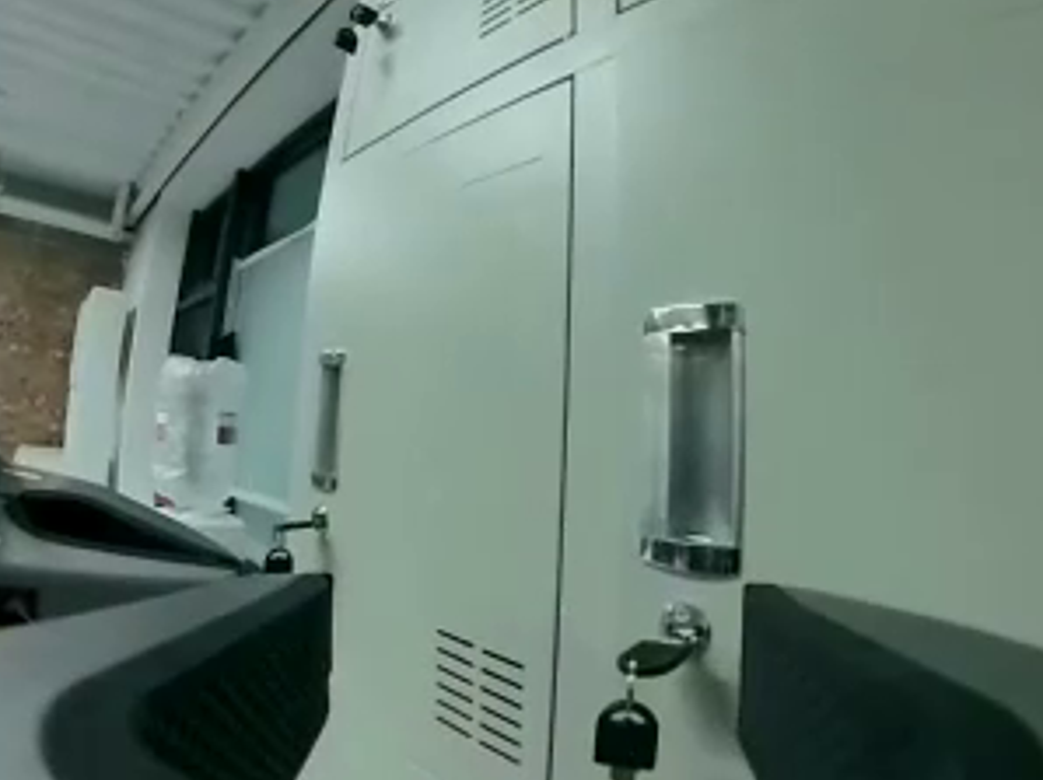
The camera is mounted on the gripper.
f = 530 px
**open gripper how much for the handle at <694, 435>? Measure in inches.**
1.6 inches

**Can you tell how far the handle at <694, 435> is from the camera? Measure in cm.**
20.6 centimeters

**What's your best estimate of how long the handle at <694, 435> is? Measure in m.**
0.109 meters

